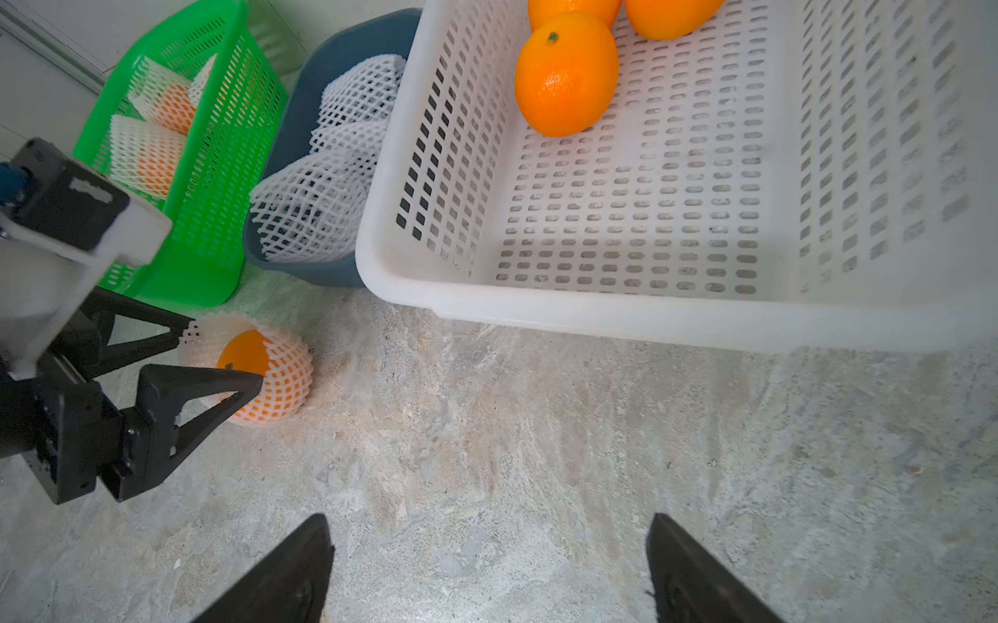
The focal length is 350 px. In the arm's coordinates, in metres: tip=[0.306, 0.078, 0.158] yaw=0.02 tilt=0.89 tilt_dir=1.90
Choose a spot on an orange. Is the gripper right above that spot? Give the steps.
Orange: at (569, 61)
Going straight down, the gripper lands at: (568, 499)
Gap right in the picture ≈ 0.033 m
Gap up in the picture ≈ 0.263 m
Picture right, in the arm's axes = (cos(yaw), sin(yaw)) = (cos(0.02), sin(0.02)) = (1.000, 0.020)
Picture up, in the arm's axes = (-sin(yaw), cos(yaw)) = (-0.020, 1.000)
Move = gap right × picture right + gap up × picture up = 0.033 × (1.000, 0.020) + 0.263 × (-0.020, 1.000) = (0.028, 0.264) m
Target = tip + move = (0.306, 0.078) + (0.028, 0.264) = (0.334, 0.342) m
Distance to move = √(0.028² + 0.264²) = 0.265 m
Lined up (within 0.02 m)? 0.265 ≥ 0.02, so no
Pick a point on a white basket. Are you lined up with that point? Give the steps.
White basket: at (771, 193)
Going straight down, the gripper lands at: (568, 499)
Gap right in the picture ≈ 0.144 m
Gap up in the picture ≈ 0.171 m
Picture right, in the arm's axes = (cos(yaw), sin(yaw)) = (cos(0.02), sin(0.02)) = (1.000, 0.020)
Picture up, in the arm's axes = (-sin(yaw), cos(yaw)) = (-0.020, 1.000)
Move = gap right × picture right + gap up × picture up = 0.144 × (1.000, 0.020) + 0.171 × (-0.020, 1.000) = (0.141, 0.174) m
Target = tip + move = (0.306, 0.078) + (0.141, 0.174) = (0.447, 0.252) m
Distance to move = √(0.141² + 0.174²) = 0.224 m
Lined up (within 0.02 m)? 0.224 ≥ 0.02, so no
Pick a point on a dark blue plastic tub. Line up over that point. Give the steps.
Dark blue plastic tub: at (382, 35)
Going straight down, the gripper lands at: (568, 499)
Gap right in the picture ≈ -0.138 m
Gap up in the picture ≈ 0.391 m
Picture right, in the arm's axes = (cos(yaw), sin(yaw)) = (cos(0.02), sin(0.02)) = (1.000, 0.020)
Picture up, in the arm's axes = (-sin(yaw), cos(yaw)) = (-0.020, 1.000)
Move = gap right × picture right + gap up × picture up = -0.138 × (1.000, 0.020) + 0.391 × (-0.020, 1.000) = (-0.146, 0.388) m
Target = tip + move = (0.306, 0.078) + (-0.146, 0.388) = (0.160, 0.466) m
Distance to move = √((-0.146)² + 0.388²) = 0.415 m
Lined up to begin with (within 0.02 m)? 0.415 ≥ 0.02, so no
